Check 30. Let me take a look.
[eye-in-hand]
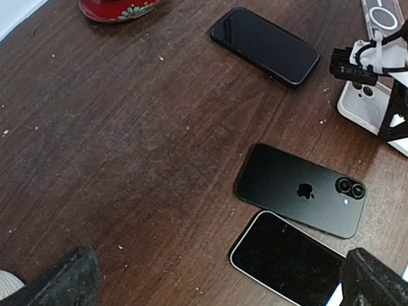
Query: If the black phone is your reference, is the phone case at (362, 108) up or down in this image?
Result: down
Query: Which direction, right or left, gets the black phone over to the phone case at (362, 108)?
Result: right
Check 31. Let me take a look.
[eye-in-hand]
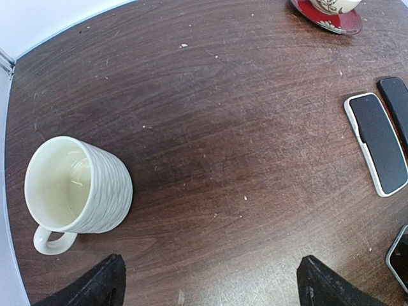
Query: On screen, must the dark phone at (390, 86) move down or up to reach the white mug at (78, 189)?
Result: down
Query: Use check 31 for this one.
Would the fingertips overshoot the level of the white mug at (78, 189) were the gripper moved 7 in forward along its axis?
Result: Yes
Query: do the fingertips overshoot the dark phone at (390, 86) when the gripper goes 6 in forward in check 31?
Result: No
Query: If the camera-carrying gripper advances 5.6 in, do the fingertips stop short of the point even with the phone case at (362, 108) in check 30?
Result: Yes
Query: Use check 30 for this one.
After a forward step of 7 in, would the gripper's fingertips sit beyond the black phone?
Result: No
